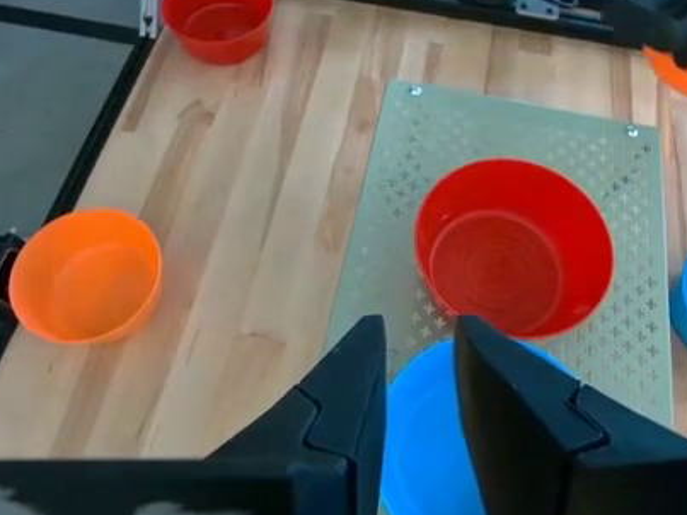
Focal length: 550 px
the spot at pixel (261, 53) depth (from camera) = 625 millimeters.
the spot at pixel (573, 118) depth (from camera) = 587 millimeters.
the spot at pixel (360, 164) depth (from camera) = 562 millimeters.
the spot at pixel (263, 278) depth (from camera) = 509 millimeters.
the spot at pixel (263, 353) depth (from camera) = 480 millimeters.
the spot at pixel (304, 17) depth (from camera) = 650 millimeters.
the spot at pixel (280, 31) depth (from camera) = 640 millimeters.
